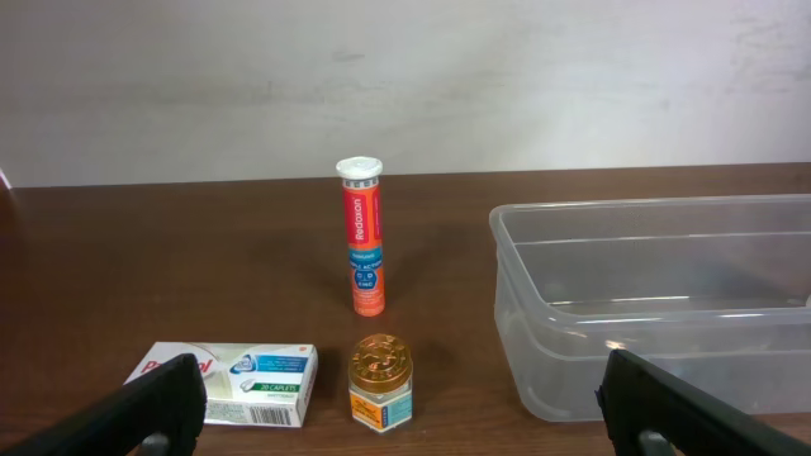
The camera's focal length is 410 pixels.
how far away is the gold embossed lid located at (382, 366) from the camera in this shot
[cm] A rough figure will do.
~25 cm
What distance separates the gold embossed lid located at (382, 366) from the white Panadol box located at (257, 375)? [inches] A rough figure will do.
~3 in
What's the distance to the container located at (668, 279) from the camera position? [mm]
~354 mm
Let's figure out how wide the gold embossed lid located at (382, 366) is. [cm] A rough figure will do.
~4 cm
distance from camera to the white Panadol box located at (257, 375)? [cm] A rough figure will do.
~27 cm
